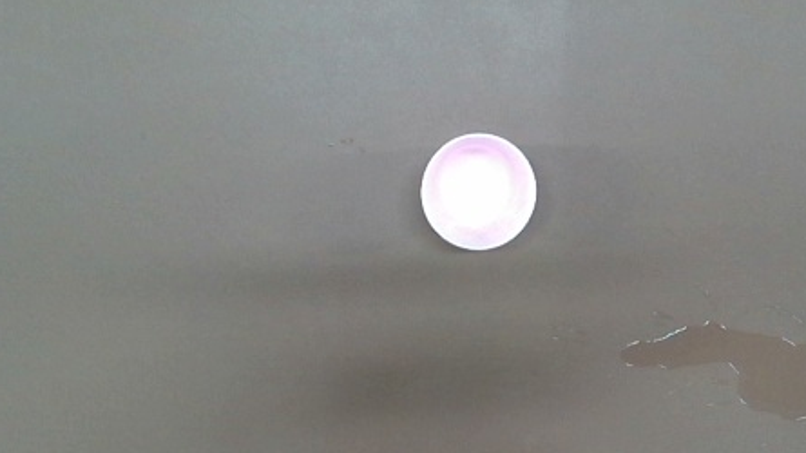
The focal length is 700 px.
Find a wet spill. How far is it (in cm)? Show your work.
Position in the image: (790, 381)
Edge pixels: (754, 409), (764, 335)
Span in the image = √((764 - 754)² + (409 - 335)²) = 75 px
Physical span ≈ 6.5 cm
Depth = focal length · physical span / span in the image = 700 · 6.5 / 75 = 60.7 cm
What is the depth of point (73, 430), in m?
0.575
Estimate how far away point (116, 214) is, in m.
0.535
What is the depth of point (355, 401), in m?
0.581
